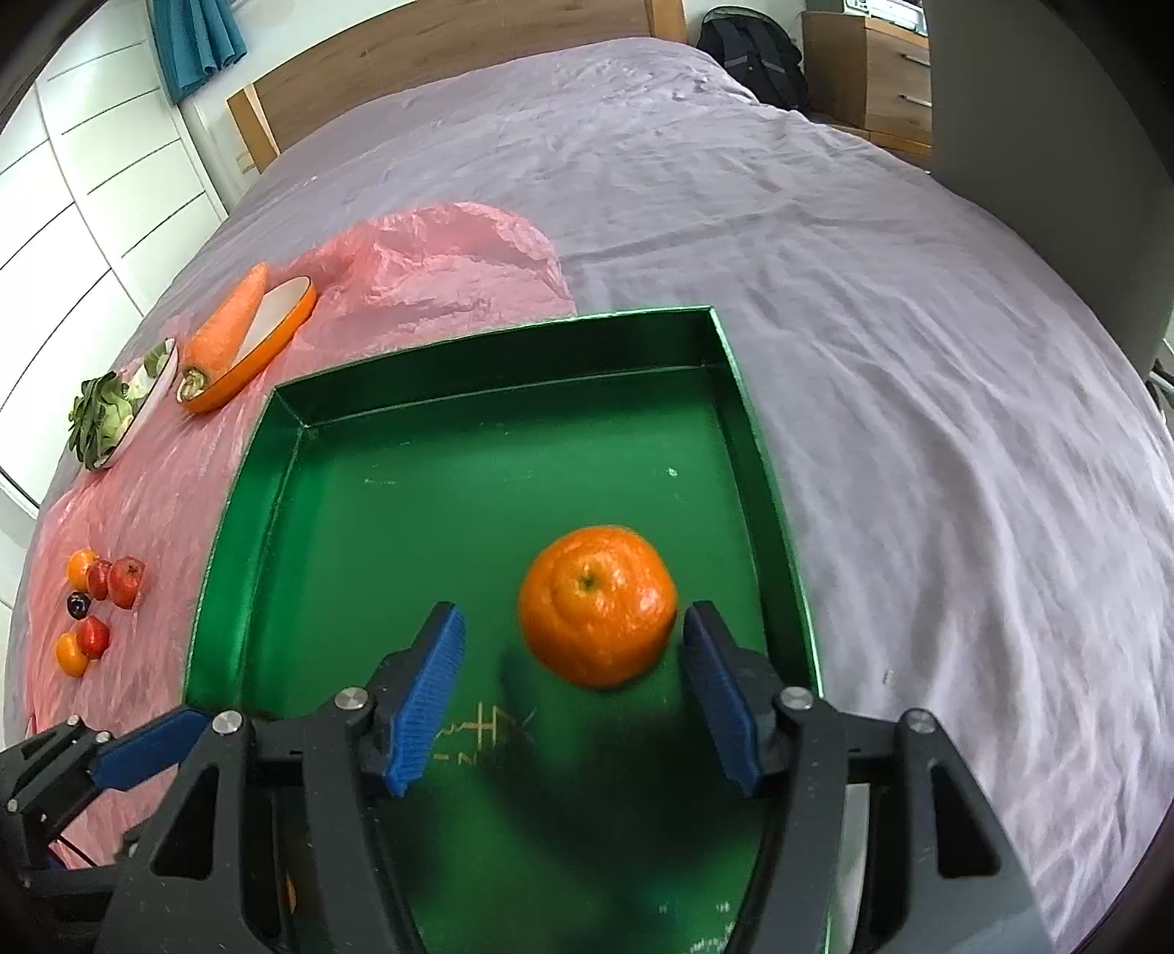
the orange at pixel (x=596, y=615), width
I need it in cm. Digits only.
4.3
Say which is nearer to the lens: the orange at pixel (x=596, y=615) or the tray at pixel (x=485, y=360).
orange
